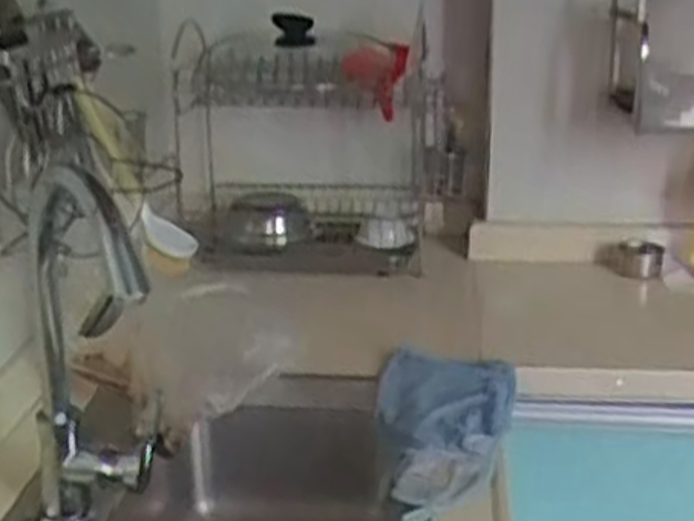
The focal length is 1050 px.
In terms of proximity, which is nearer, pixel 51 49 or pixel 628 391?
pixel 51 49

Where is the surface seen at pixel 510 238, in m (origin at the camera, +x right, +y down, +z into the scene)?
(0.284, -0.038, 1.820)

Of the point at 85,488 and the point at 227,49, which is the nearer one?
the point at 85,488

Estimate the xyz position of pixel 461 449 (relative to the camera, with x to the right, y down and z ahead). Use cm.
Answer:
(12.0, 19.8, 110.2)

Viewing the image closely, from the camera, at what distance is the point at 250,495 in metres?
1.293

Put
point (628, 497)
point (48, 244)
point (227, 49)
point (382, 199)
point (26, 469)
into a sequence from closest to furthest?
point (48, 244), point (26, 469), point (628, 497), point (227, 49), point (382, 199)

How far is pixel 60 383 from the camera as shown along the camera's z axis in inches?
38.44

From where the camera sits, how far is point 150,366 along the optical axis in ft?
3.647

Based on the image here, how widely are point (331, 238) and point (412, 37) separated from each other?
0.339 meters

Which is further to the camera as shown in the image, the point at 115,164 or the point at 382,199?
the point at 382,199

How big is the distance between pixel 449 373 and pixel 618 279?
52.1cm

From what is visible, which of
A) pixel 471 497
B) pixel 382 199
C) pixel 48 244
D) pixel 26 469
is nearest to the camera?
pixel 48 244

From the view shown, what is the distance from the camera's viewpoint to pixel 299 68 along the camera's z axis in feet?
5.328

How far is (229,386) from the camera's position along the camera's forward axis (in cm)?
126.9

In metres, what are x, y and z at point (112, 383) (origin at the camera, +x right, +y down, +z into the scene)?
(-0.265, 0.139, 1.194)

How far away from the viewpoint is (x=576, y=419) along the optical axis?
136.4cm

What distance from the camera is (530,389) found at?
4.324 feet

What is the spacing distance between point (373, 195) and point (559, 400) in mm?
653

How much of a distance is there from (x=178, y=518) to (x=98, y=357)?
239 millimetres

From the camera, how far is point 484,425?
1147 millimetres

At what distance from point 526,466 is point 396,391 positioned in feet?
0.925

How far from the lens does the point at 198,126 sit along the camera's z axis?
1734 millimetres

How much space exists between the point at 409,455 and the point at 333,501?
0.708 feet
